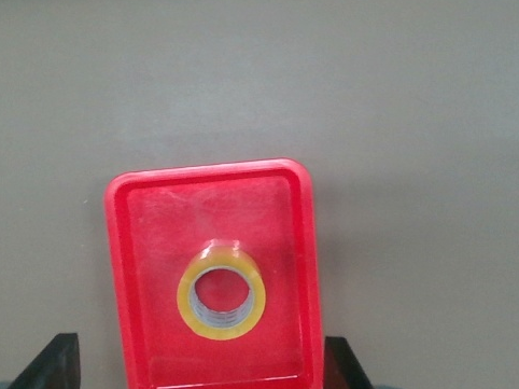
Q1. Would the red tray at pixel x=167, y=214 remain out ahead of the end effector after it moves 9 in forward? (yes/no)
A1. yes

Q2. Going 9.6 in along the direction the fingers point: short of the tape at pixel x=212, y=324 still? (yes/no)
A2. yes

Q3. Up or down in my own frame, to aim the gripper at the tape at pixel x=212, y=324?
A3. down

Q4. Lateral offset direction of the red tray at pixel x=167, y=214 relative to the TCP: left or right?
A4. left

